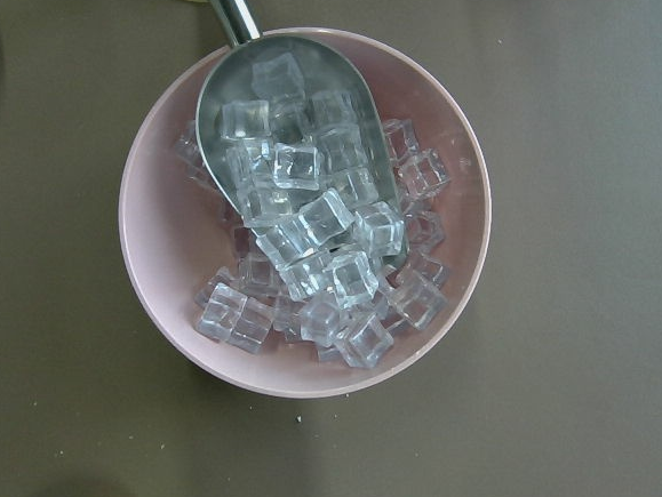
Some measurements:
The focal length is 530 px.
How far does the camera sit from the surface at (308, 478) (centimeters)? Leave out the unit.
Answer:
36.5
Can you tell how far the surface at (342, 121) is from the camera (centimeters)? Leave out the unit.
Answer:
29.2
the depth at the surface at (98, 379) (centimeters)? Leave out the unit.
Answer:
38.0
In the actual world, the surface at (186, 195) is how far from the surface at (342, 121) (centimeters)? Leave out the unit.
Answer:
11.4
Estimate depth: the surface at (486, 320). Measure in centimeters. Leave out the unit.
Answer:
36.7
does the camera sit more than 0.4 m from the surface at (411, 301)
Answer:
No
